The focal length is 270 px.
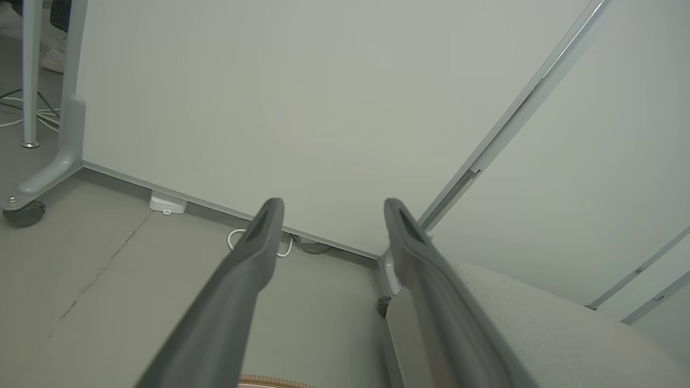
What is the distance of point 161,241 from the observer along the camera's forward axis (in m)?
0.689

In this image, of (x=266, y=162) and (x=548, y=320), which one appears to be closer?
(x=548, y=320)

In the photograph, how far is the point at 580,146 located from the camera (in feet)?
2.626

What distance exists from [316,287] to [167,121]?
60.2 centimetres

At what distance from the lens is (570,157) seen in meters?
0.819

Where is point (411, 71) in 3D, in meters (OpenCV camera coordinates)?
(0.163, -0.296, 0.639)

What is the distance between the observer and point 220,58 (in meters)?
0.579

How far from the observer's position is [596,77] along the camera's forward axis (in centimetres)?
68.6

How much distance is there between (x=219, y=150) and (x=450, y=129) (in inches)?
24.38

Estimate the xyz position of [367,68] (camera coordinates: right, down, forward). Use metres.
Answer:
(0.054, -0.296, 0.625)

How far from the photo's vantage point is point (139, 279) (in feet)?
1.930

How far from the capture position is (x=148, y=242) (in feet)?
2.192

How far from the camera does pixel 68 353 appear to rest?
430 millimetres

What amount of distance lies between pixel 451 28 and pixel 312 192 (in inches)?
21.33

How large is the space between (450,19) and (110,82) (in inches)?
30.69

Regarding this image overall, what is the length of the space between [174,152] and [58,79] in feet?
2.806

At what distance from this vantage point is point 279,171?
0.744m

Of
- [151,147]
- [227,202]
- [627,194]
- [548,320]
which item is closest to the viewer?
[548,320]

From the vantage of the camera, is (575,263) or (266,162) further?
(575,263)

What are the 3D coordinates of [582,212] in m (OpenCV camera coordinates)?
(0.868, 0.068, 0.954)

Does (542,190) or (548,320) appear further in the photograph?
(542,190)

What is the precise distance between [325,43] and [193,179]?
492 millimetres

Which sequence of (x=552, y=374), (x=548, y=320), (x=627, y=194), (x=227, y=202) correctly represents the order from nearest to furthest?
1. (x=552, y=374)
2. (x=548, y=320)
3. (x=227, y=202)
4. (x=627, y=194)
